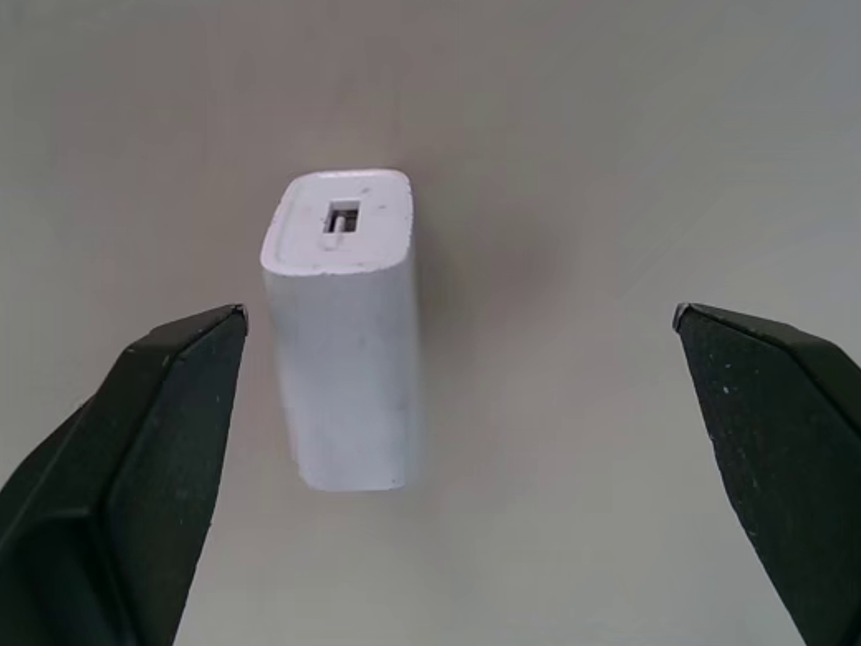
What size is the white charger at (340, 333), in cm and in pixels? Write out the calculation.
Actual span ≈ 5.7 cm
Opposite edges: (335, 170), (346, 488)
Span in the image = √((346 − 335)² + (488 − 170)²) = 318 px
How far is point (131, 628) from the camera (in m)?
0.066
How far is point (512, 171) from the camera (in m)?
0.124
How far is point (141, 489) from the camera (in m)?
0.065
